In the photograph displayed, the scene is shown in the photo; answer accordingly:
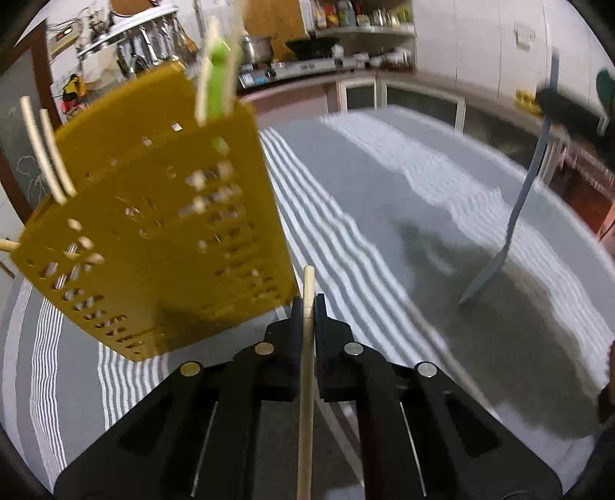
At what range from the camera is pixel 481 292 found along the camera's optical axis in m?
0.14

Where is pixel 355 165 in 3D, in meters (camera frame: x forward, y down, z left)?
(0.279, -0.099, -0.060)

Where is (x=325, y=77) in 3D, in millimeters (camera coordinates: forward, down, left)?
(920, -794, -86)

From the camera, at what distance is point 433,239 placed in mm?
185

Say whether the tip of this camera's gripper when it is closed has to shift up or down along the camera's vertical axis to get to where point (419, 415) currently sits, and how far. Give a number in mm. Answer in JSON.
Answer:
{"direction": "down", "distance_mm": 17}

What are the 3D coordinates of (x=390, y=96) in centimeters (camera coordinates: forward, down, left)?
(109.4, -84.4, -47.3)

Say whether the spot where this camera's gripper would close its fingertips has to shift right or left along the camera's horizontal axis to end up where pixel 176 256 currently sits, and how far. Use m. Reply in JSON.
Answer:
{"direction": "left", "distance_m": 0.062}

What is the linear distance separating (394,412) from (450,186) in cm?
25.4

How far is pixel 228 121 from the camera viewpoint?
3.06 inches

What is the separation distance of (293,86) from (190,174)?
1021 millimetres

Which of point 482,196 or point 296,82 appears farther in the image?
point 296,82

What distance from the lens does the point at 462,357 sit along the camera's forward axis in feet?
0.38

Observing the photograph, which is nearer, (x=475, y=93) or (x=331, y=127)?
(x=331, y=127)

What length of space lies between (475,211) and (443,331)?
0.14 meters

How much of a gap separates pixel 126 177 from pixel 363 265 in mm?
162

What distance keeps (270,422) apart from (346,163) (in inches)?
10.97

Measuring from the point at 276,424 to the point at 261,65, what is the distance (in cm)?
127.4

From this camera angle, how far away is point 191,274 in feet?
0.36

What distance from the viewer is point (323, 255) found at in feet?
0.62

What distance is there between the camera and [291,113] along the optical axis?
1.00 m

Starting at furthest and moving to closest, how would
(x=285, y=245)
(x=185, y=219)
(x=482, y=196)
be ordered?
(x=482, y=196) > (x=285, y=245) > (x=185, y=219)

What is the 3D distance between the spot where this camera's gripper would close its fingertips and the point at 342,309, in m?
0.04

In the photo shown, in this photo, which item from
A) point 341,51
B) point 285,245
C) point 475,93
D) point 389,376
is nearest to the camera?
point 389,376

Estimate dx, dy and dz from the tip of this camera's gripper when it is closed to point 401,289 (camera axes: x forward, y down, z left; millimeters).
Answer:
(29, -3, -68)

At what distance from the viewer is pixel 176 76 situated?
0.10 metres

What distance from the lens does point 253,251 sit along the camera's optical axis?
0.401 ft

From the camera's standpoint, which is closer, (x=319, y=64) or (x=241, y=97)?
(x=241, y=97)
